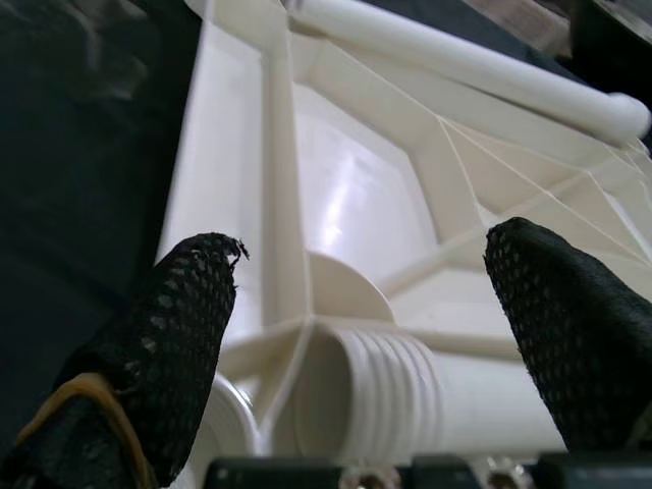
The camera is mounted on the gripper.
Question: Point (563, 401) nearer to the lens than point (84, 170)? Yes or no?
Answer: Yes.

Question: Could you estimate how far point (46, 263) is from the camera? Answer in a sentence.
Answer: The camera is 13.7 cm from point (46, 263).

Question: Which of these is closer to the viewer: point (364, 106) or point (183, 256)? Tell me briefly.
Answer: Point (183, 256), I think.

